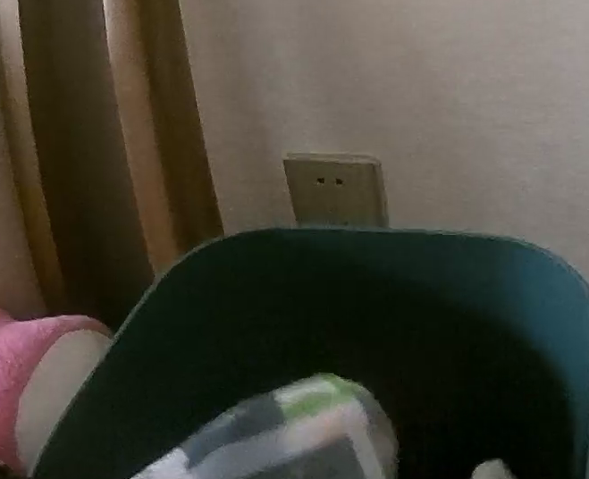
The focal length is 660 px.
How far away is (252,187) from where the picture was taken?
53.5cm

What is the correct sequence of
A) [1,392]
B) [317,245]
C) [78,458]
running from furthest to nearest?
[1,392] → [317,245] → [78,458]

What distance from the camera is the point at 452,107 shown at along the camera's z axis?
42.8 cm

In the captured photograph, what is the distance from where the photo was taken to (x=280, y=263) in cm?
35.1

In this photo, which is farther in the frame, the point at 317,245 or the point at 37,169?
the point at 37,169

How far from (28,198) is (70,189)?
0.04 meters

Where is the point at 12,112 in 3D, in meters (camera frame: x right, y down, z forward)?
(-0.225, -0.106, 0.490)

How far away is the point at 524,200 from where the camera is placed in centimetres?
44.1

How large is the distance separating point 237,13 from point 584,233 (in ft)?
0.95

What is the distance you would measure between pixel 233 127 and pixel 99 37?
0.417 ft

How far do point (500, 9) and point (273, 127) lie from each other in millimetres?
189

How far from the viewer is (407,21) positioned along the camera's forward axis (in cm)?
41.0

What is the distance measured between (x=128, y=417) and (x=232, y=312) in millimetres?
84

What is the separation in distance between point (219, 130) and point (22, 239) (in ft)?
0.63

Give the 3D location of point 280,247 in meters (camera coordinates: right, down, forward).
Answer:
(-0.007, 0.004, 0.347)

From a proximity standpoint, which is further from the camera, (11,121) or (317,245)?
(11,121)

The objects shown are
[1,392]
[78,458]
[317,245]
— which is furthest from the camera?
[1,392]

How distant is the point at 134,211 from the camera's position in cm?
51.8

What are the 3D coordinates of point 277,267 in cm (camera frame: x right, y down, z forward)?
(-0.9, 1.5, 35.1)

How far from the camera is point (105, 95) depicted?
47.1cm

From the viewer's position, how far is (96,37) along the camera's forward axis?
1.474ft

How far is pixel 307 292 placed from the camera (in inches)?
14.05

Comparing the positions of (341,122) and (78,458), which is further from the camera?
(341,122)
